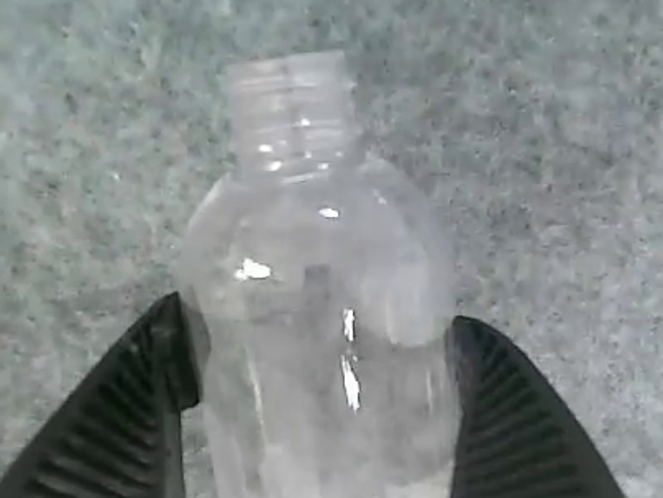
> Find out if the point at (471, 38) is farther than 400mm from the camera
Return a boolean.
False
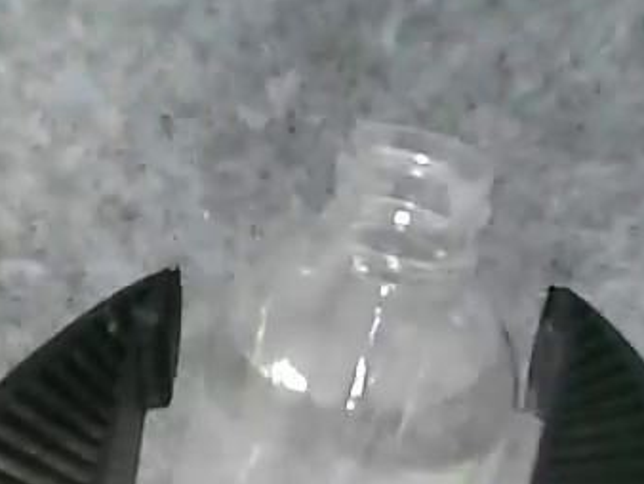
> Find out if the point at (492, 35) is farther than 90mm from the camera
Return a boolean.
True
